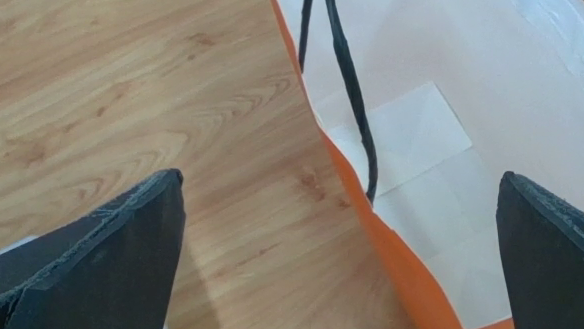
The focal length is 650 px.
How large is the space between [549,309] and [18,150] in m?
0.581

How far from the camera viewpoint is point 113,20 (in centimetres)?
64.4

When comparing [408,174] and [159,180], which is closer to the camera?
[159,180]

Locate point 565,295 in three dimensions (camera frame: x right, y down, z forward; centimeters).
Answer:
(4.4, 2.1, 10.3)

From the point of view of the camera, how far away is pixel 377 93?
1.787ft

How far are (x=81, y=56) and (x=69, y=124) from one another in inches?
2.80

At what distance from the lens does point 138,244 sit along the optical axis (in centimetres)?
12.0

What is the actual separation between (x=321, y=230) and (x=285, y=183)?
5.2 cm

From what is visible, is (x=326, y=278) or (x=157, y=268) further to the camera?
(x=326, y=278)

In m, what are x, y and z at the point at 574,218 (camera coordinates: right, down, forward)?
(0.049, 0.009, 0.109)

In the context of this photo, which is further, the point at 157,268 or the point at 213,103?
the point at 213,103

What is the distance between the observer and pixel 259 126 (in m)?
0.581

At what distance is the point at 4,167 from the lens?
608 mm

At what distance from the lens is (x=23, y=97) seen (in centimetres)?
63.0

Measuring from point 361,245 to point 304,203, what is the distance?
60 mm

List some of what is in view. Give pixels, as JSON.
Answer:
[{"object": "bag", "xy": [505, 105]}]

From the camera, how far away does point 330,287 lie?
1.721ft

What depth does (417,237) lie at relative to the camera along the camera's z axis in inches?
20.64
